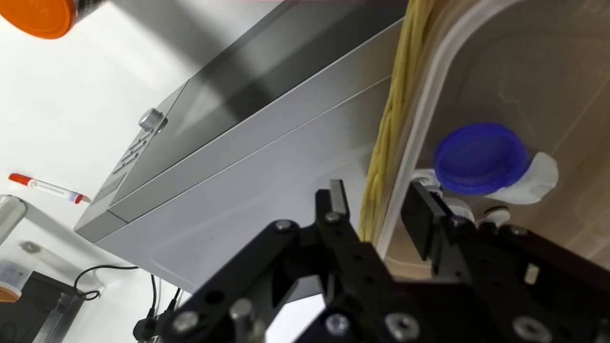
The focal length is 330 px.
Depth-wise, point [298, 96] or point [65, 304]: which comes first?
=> It looks like point [298, 96] is nearer.
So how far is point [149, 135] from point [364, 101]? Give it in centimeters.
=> Somewhere around 29.4 centimetres.
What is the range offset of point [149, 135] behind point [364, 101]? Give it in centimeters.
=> 19.5 centimetres, approximately.
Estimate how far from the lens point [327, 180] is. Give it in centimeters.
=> Its depth is about 24.9 centimetres.
